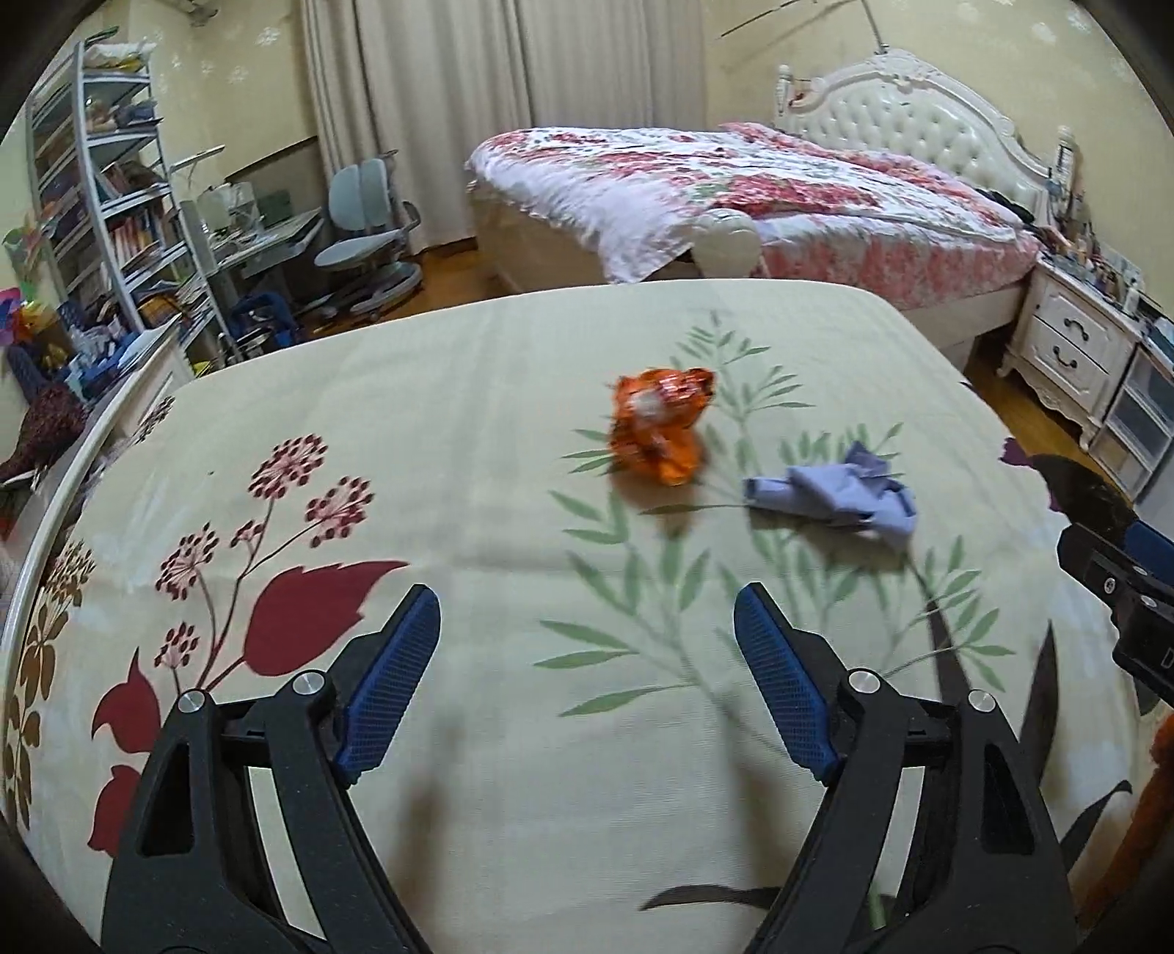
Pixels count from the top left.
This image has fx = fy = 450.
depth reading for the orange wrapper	16.3 cm
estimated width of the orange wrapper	3.0 cm
